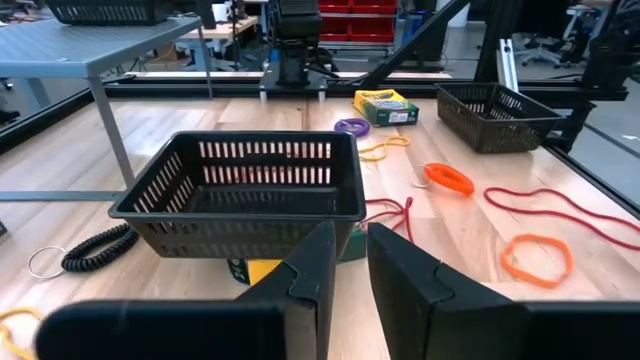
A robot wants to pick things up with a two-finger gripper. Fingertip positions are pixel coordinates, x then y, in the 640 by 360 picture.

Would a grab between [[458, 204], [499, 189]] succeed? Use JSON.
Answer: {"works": false, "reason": "slips"}

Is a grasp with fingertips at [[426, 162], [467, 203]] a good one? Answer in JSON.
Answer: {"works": true}

